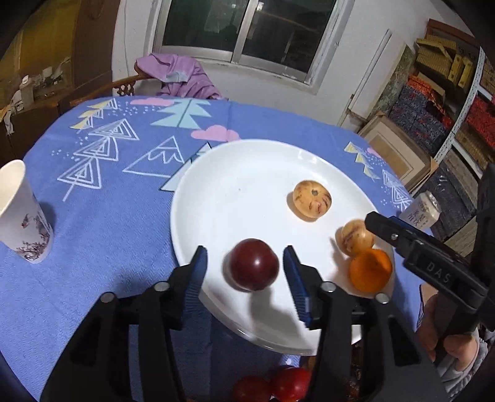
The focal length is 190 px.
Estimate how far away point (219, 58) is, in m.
0.96
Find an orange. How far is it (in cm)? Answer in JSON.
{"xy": [370, 270], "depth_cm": 14.2}
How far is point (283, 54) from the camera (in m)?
0.97
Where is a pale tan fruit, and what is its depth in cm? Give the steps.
Location: (312, 198)
Edges: (297, 184), (325, 213)
Apparent size = √((325 - 297)² + (213 - 184)²) = 40 px
Actual size ≈ 4.5 cm
Distance = focal length × actual size / apparent size = 190 × 4.5 / 40 = 21.4 cm
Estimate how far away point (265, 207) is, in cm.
21.0
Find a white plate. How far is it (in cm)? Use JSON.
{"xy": [231, 197], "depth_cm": 20.5}
